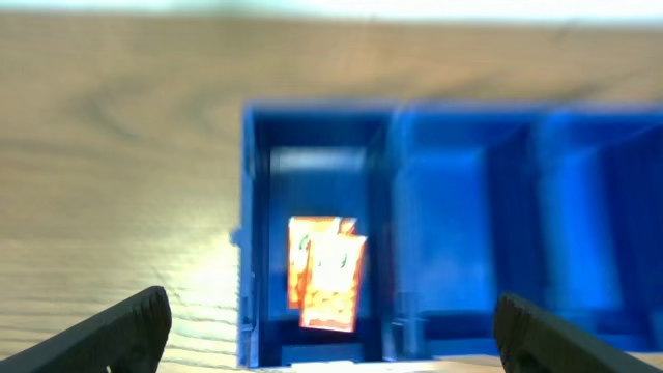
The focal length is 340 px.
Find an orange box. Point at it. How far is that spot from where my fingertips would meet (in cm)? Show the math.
Where the fingertips would meet: at (325, 311), depth ≈ 9.6 cm
Orange box: at (335, 250), depth ≈ 22.9 cm
Ahead = object depth - fingertip depth = 22.9 - 9.6 = 13.3 cm
Right of the fingertips ≈ 0.7 cm
Down from the fingertips ≈ 0.7 cm
Total distance = sqrt(ahead^2 + right^2 + down^2) = sqrt(13.3^2 + 0.7^2 + 0.7^2) = 13.3 cm
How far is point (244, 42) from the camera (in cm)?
30.5
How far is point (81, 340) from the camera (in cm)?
6.8
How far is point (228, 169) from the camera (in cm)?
28.3
